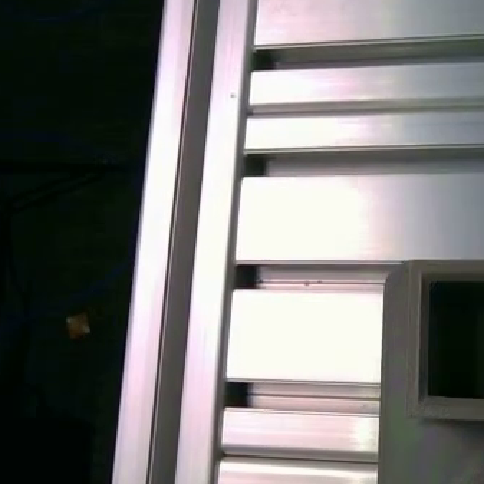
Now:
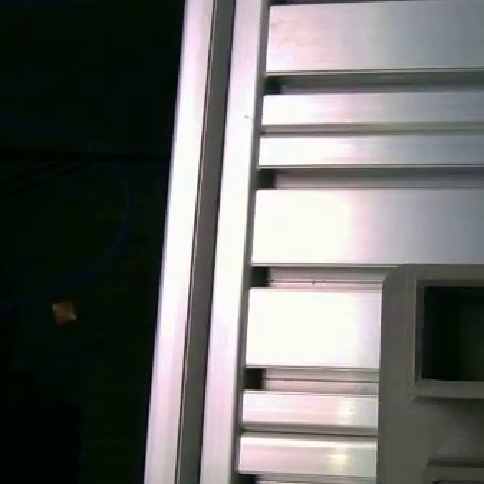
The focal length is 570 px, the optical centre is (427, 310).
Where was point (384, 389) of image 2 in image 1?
[385, 409]
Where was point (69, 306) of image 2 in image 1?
[84, 319]
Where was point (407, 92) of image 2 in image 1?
[414, 65]
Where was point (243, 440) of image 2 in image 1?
[223, 466]
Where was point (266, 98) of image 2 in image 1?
[255, 74]
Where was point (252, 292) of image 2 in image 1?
[235, 294]
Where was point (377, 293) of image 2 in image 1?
[378, 295]
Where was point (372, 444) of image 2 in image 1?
[372, 473]
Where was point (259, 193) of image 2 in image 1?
[245, 180]
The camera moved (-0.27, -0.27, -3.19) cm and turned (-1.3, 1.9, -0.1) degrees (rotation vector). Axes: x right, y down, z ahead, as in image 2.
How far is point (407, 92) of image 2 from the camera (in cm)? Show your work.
Match in image 1: (414, 65)
Lens distortion: small
Without the rotation = (414, 65) rotated by (1.3, -1.9, 0.1) degrees = (395, 49)
Disparity in y = 49 - 92 = -43 px
Pixels from centre = 49 - 310 = -261 px
Depth = (focal length × move down - pixels from centre × move ahead) / disparity = (570 × (-0.27) - (-261) × (-3.19)) / (-43) = (-153.9 - 832.59) / (-43) = -986.49 / (-43) = 22.9 cm
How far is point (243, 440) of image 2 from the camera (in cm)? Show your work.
Match in image 1: (223, 466)
Lens distortion: small
Without the rotation = (223, 466) rotated by (1.3, -1.9, 0.1) degrees = (202, 454)
Disparity in x = 202 - 243 = -41 px
Pixels from centre = 202 - 427 = -225 px
Depth = (focal length × move right - pixels from centre × move ahead) / disparity = (570 × (-0.27) - (-225) × (-3.19)) / (-41) = (-153.9 - 717.75) / (-41) = -871.65 / (-41) = 21.3 cm
